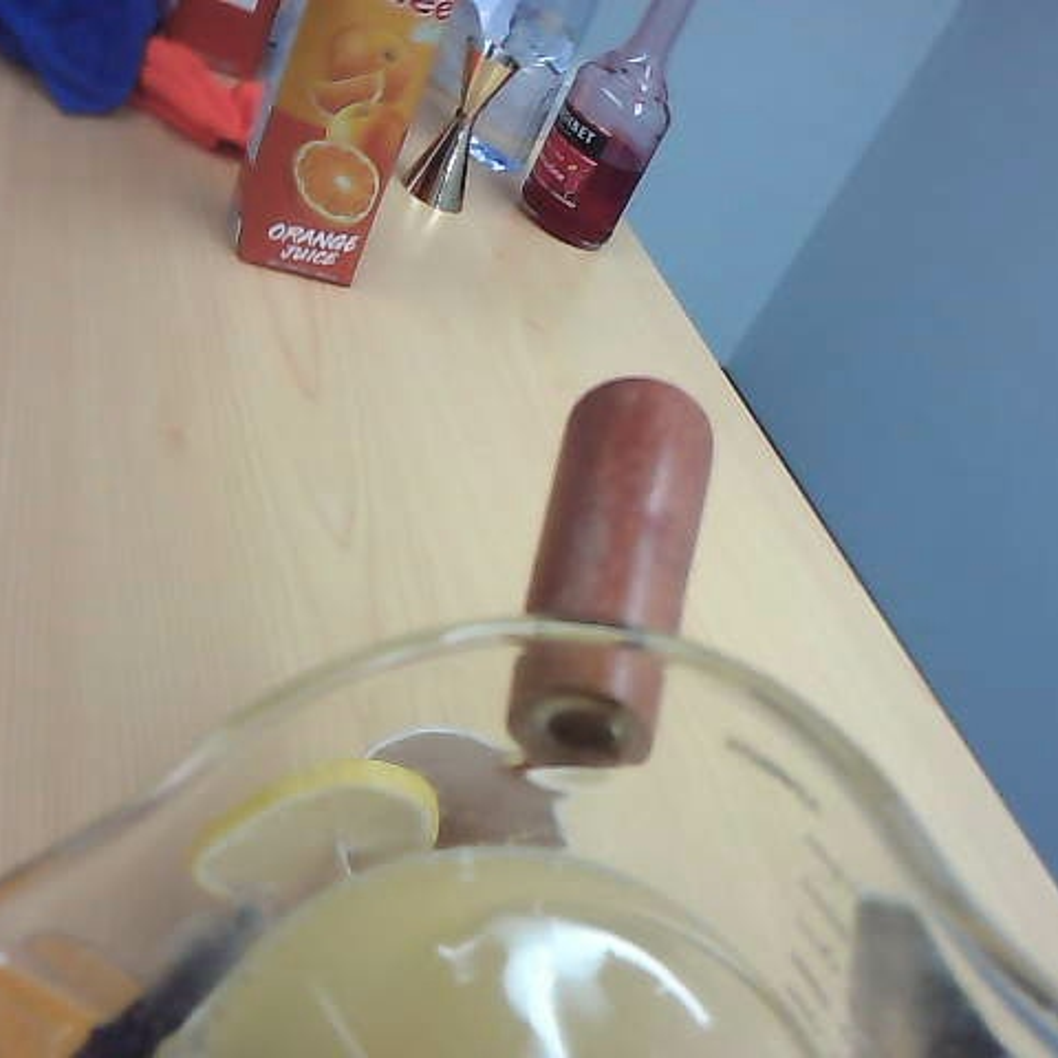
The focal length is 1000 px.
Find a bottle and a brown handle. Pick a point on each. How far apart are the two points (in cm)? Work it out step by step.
Bottle: at (613, 120), depth ≈ 81.3 cm
Brown handle: at (638, 441), depth ≈ 10.7 cm
Offset in the image plane ≈ 32.1 cm
Depth offset = 81.3 - 10.7 = 70.6 cm
Straight-line distance = √(offset in the image plane² + depth offset²) = √(32.1² + 70.6²) = 77.6 cm
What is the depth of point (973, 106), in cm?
192.4
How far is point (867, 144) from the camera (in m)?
2.14
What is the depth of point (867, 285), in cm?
211.7
